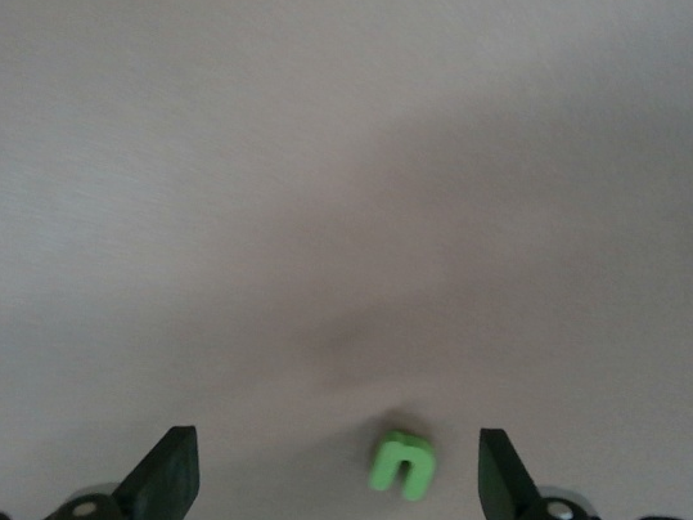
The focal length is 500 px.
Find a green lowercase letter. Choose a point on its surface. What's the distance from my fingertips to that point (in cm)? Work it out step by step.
Where the fingertips would meet: pixel (338, 457), depth ≈ 16.4 cm
Green lowercase letter: pixel (404, 448), depth ≈ 19.9 cm
Forward = object depth - fingertip depth = 19.9 - 16.4 = 3.5 cm
Right of the fingertips ≈ 2.4 cm
Down from the fingertips ≈ 1.0 cm
Distance = √(forward² + right² + down²) = √(3.5² + 2.4² + 1.0²) = 4.4 cm
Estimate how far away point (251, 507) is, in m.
0.212
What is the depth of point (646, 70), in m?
0.176
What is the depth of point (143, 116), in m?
0.178
